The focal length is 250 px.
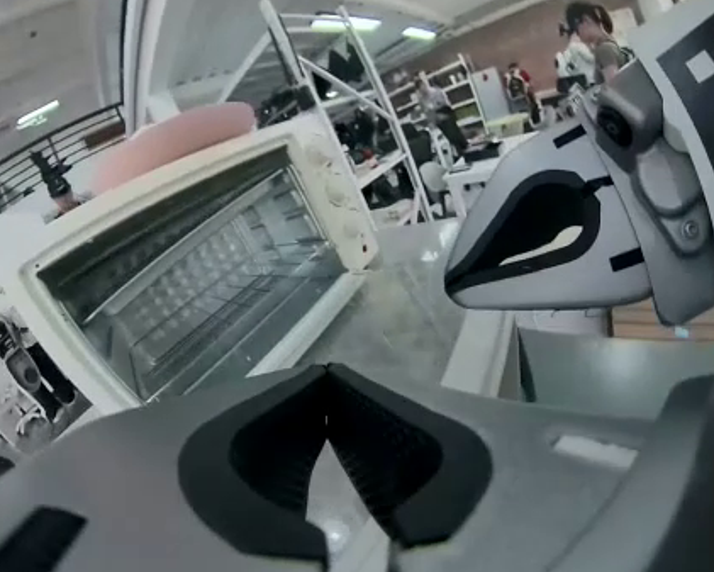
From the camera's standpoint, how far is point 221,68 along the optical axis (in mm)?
2305

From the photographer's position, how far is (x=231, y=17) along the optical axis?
143.7 cm

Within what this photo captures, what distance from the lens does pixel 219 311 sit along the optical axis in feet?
1.488

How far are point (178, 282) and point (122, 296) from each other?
0.759ft

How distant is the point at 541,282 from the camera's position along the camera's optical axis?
105mm

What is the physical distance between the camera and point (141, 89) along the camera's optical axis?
1610 mm

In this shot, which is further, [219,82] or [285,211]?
[219,82]

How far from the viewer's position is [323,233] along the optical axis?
37.2 cm

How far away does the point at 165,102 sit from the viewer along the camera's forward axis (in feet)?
5.781

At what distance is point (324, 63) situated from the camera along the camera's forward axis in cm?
133.9

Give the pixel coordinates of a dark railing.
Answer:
(24, 163)

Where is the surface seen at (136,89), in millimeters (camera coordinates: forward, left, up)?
(1691, 2454, 2116)

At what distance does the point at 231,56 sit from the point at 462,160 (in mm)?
3059

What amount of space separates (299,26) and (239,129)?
1211 mm

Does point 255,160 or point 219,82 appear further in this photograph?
point 219,82

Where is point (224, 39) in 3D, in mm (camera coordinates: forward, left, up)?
(1736, 1383, 2610)

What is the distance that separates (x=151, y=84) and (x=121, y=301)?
2788 mm

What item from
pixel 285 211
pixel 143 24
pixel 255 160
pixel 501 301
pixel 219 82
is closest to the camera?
pixel 501 301
